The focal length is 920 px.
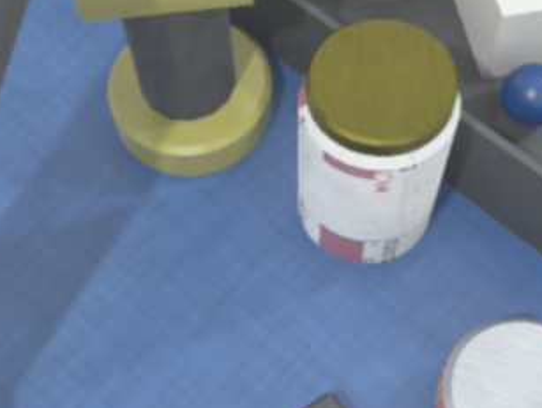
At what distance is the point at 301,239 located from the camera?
570 mm

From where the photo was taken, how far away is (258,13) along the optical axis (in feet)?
1.97

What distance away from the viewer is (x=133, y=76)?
1.912 feet

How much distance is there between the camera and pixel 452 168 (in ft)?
1.85

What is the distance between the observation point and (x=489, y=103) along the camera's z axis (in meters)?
0.60

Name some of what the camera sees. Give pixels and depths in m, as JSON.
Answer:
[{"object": "ball", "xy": [534, 94], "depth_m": 0.564}, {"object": "jar", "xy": [375, 136], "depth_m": 0.433}]

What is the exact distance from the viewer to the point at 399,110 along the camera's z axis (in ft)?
1.44
